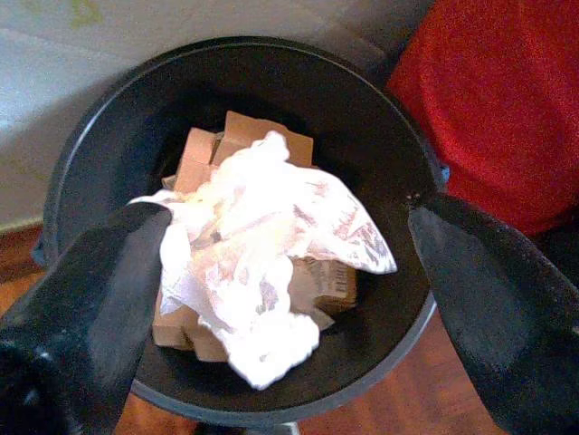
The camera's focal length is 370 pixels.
How far back from the lens is point [351, 72]? Roughly is fine.
33 cm.
Tell me how far into the scene point [23, 122] sits, measured from the camera. Roughly is fine.
32 cm.
What's the camera depth reading for point [529, 377]? Roughly is fine.
6 cm.
what is distance of point [114, 218] to the camera
Roughly is fine.
8 cm.
